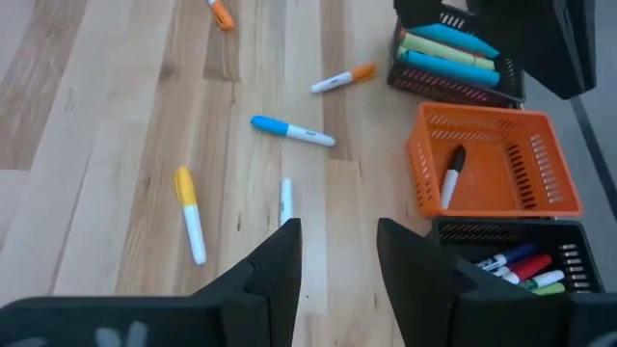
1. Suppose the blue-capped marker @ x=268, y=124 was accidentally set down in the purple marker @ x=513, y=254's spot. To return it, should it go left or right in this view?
Left
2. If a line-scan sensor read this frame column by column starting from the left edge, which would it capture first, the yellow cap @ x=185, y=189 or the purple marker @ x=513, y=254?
The yellow cap
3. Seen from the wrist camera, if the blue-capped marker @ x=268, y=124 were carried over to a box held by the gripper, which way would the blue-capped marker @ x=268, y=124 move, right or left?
Right
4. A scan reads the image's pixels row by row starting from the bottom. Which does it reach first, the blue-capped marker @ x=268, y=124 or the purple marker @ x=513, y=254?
The purple marker
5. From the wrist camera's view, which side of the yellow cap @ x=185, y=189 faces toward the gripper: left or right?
Right
